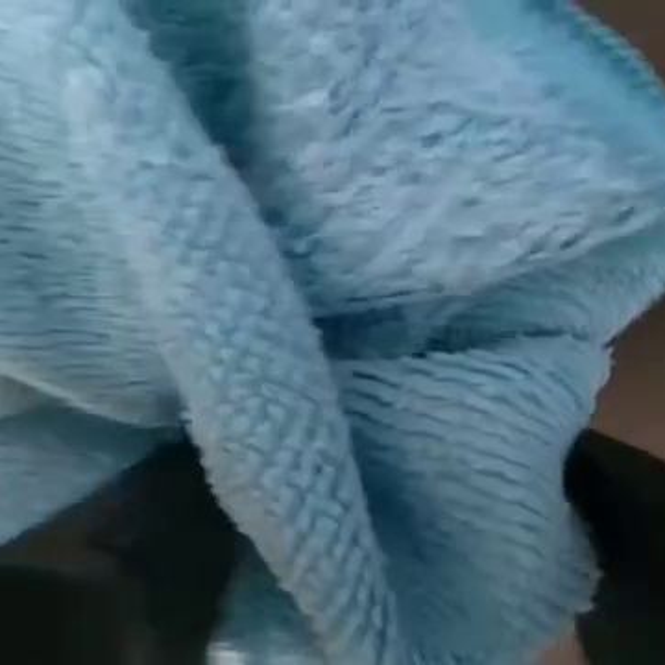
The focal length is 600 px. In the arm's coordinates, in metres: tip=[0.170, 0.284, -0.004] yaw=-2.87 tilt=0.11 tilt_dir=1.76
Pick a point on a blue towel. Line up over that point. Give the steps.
Blue towel: at (289, 228)
Spot straight below the gripper: (383, 442)
Error right in the picture ≈ -0.015 m
Error up in the picture ≈ 0.045 m
Picture right, in the arm's axes = (cos(yaw), sin(yaw)) = (cos(-2.87), sin(-2.87)) = (-0.963, -0.268)
Picture up, in the arm's axes = (-sin(yaw), cos(yaw)) = (0.268, -0.963)
Move = error right · picture right + error up · picture up = -0.015 · (-0.963, -0.268) + 0.045 · (0.268, -0.963) = (0.027, -0.039) m
Target = tip + move = (0.170, 0.284) + (0.027, -0.039) = (0.197, 0.245) m
Distance to move = √(0.027² + (-0.039)²) = 0.047 m
Lined up already (within 0.02 m)? 0.047 ≥ 0.02, so no
